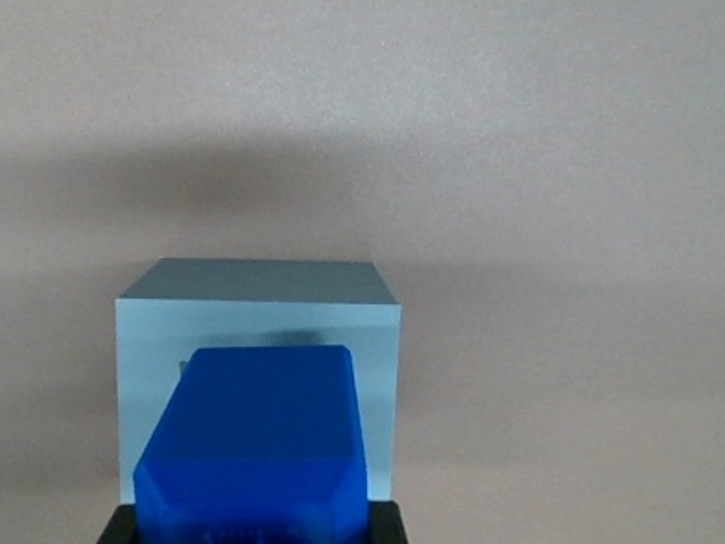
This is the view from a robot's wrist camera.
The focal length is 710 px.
(1) Roughly how far is point 524,343 from point 58,63 in the actual scene?
Solution: around 0.231 m
(2) Roughly how far is point 716,135 from point 59,353 in the actual scene?
Solution: around 0.298 m
(3) Roughly how far is point 620,192 from point 666,89 in the actual scene?
Solution: around 0.046 m
(4) What's the camera depth reading for point 59,353?
Solution: around 0.301 m
(5) Is distance camera to point 666,89 smaller than 0.1 m? Return a boolean.
Solution: false
(6) Please report the distance between the lens and point 620,192.
Solution: around 0.313 m
(7) depth from camera for point 441,360
Solution: around 0.318 m
